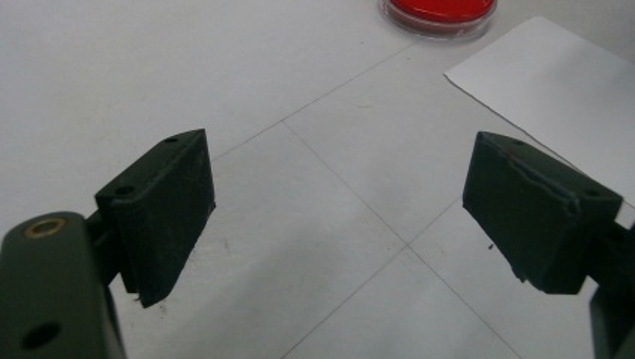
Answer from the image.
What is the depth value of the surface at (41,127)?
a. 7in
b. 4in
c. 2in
a

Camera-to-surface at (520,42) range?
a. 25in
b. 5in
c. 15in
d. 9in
d

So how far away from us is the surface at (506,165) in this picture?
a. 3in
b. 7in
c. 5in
a

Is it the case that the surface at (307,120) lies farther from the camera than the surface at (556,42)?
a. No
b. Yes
a

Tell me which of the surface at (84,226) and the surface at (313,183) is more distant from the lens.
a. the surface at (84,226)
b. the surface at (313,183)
b

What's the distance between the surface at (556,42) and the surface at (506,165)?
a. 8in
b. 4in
a

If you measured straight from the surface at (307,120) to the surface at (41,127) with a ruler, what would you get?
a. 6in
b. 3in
a

